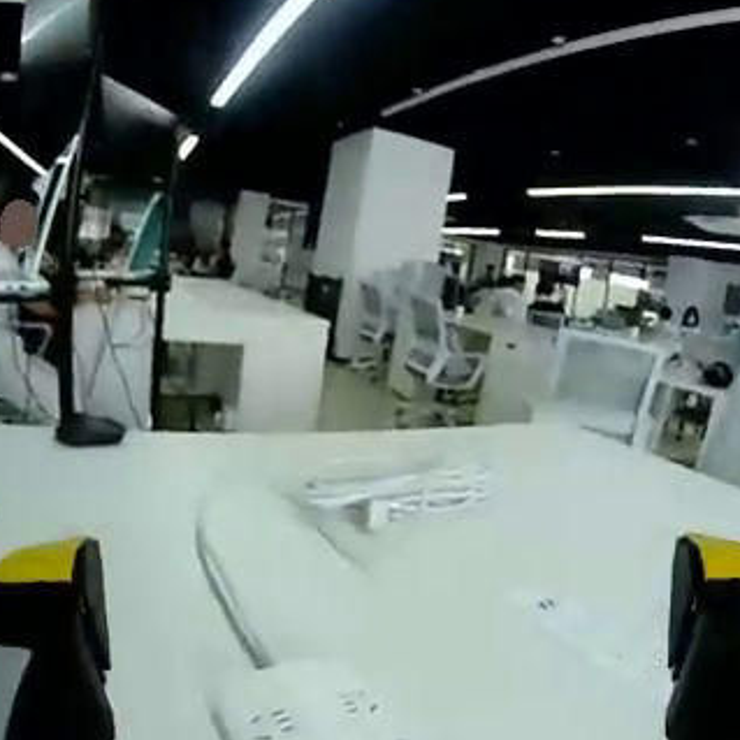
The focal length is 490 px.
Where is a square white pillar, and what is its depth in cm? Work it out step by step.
Pixel: (374, 233)
Edges: (318, 236), (436, 257)
Size in pixels = sqrt((436 - 318)^2 + (257 - 236)^2) = 120 px
True size ≈ 116.2 cm
Distance = focal length * true size / size in pixels = 490 * 116.2 / 120 = 474.5 cm
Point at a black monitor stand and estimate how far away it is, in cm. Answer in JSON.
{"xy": [89, 432], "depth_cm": 52.6}
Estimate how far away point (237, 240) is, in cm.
485.3
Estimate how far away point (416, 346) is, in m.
3.243
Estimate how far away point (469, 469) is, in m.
0.547
